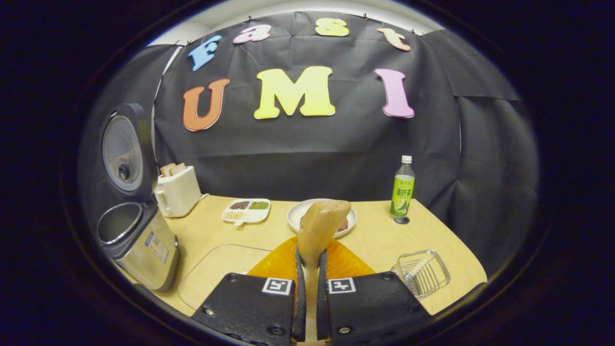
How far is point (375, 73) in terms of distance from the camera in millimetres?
519

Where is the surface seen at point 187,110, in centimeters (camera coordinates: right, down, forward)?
(-64.8, -39.7, 56.0)

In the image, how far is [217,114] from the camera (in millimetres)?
586

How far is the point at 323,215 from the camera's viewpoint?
0.311 ft

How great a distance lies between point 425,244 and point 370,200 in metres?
0.422

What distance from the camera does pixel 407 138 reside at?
0.592 m

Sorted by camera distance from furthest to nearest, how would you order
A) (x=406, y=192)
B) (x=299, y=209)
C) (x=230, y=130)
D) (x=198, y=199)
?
(x=230, y=130)
(x=198, y=199)
(x=299, y=209)
(x=406, y=192)

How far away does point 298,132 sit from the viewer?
0.620 meters

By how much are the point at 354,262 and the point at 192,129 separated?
87.0 cm

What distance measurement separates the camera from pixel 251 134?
0.619m

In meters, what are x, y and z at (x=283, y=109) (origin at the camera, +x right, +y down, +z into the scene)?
(-0.109, -0.320, 0.600)

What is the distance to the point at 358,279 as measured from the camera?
0.062 meters

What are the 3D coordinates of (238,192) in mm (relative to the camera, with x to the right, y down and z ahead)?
(-339, 94, 686)

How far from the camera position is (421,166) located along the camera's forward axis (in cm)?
61.8

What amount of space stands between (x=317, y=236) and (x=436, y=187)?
875mm

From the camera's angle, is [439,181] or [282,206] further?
[439,181]

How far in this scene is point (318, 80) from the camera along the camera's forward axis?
1.836 ft

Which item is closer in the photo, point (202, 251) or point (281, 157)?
point (202, 251)

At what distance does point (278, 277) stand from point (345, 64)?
2.694 ft

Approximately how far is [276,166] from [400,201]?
50.0cm

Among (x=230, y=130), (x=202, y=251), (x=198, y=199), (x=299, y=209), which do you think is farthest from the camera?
(x=230, y=130)

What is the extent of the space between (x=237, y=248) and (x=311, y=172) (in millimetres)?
453

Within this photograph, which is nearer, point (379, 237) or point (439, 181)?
point (379, 237)
